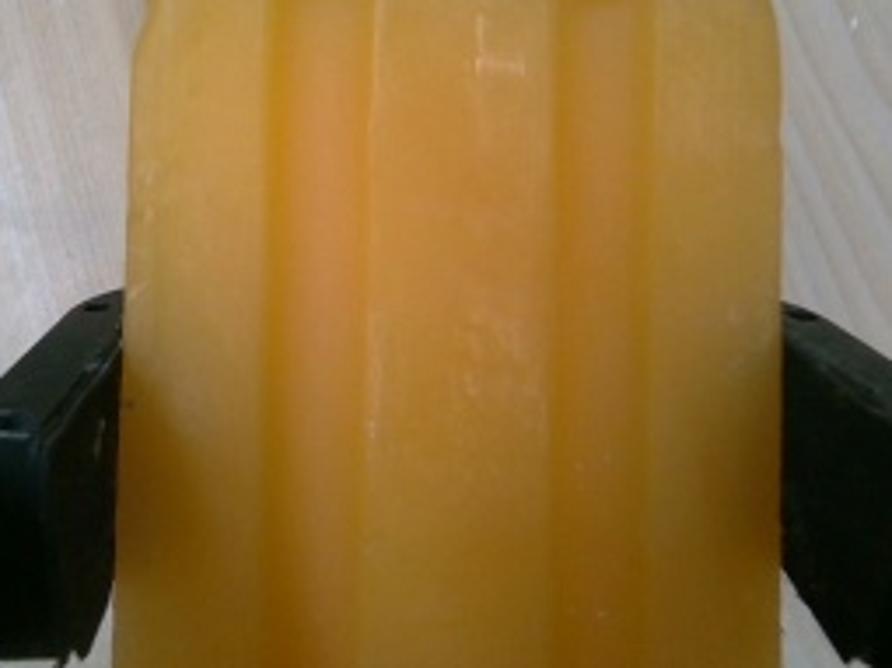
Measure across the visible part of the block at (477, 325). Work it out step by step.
True size: about 6.5 cm
Endpoints: (124, 322), (782, 329)
Apparent size = sqrt((782 - 124)^2 + (329 - 322)^2) = 658 px
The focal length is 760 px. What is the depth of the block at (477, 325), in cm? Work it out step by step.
Depth = focal length * true size / apparent size = 760 * 6.5 / 658 = 7.5 cm
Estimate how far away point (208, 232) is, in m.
0.074
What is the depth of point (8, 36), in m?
0.197
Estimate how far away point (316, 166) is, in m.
0.074
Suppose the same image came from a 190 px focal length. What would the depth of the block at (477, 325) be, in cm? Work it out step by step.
Depth = focal length * true size / apparent size = 190 * 6.5 / 658 = 1.9 cm
